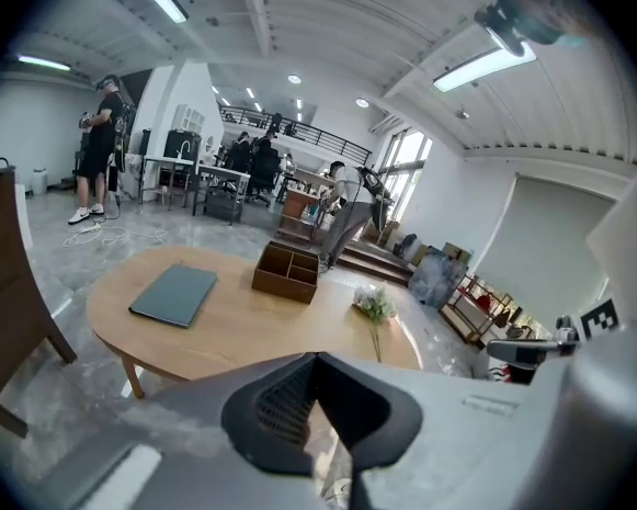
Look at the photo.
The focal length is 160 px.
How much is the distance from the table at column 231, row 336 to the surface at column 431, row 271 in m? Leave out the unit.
2.60
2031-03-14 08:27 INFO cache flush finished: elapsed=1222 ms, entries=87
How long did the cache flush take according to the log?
The cache flush took 1222 ms.
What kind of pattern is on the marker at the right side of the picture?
It has a blocky black-and-white pattern.
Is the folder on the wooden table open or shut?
The folder is shut.
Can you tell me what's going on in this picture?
A gripper camera looks over a round-ended wooden table with a folder, a divided box and a bouquet, while people stand and work in a bright, open workspace behind it.
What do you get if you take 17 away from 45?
28
